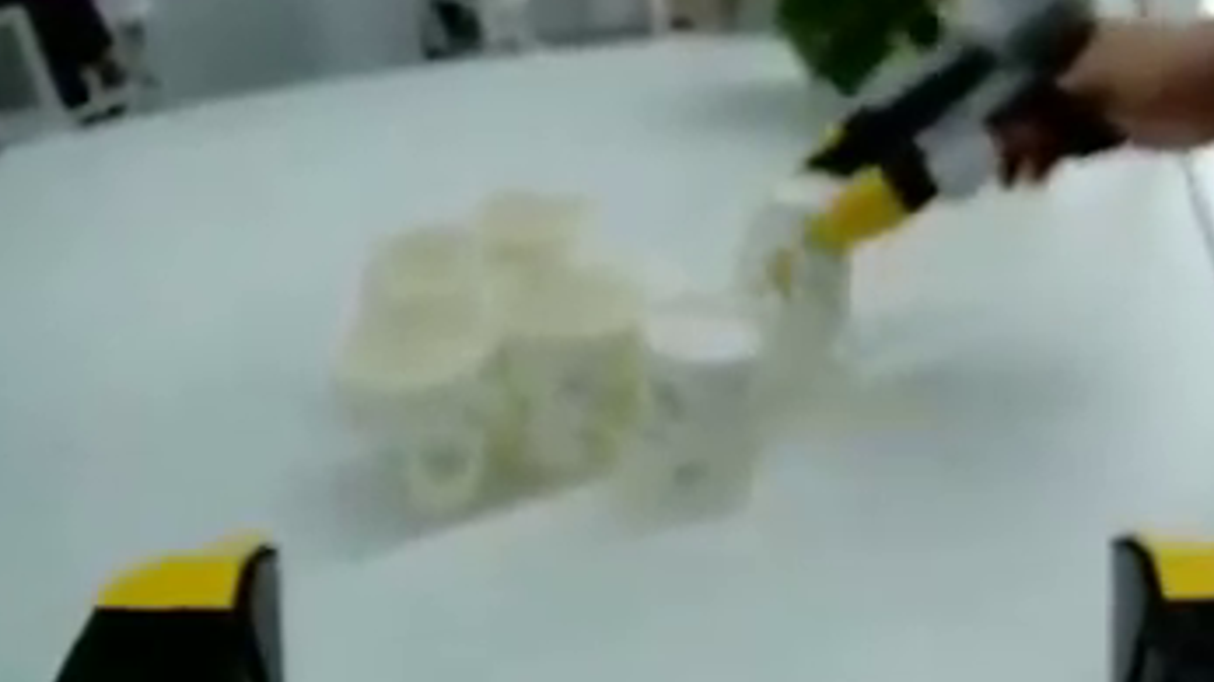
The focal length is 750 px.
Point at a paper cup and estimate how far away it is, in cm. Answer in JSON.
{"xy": [690, 459], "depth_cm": 30.8}
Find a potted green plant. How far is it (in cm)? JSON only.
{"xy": [855, 1], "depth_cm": 78.2}
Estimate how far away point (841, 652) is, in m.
0.253
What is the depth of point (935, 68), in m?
0.380
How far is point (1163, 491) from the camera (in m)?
0.325
